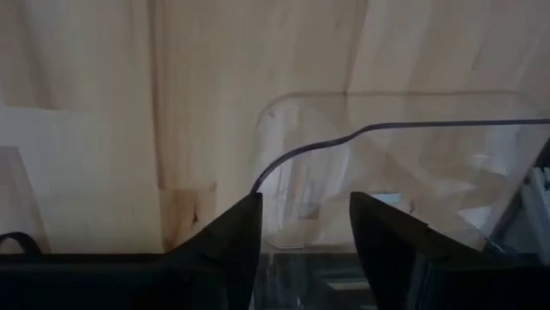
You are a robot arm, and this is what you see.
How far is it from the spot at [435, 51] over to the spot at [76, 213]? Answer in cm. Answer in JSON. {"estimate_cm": 31}
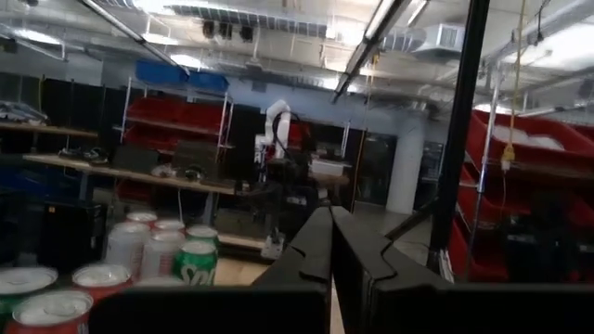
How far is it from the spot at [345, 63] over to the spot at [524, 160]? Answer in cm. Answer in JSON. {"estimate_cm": 264}
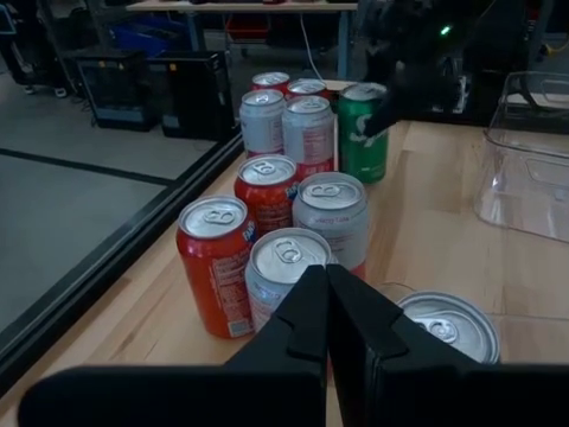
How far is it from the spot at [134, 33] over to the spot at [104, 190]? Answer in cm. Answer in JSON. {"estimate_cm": 159}
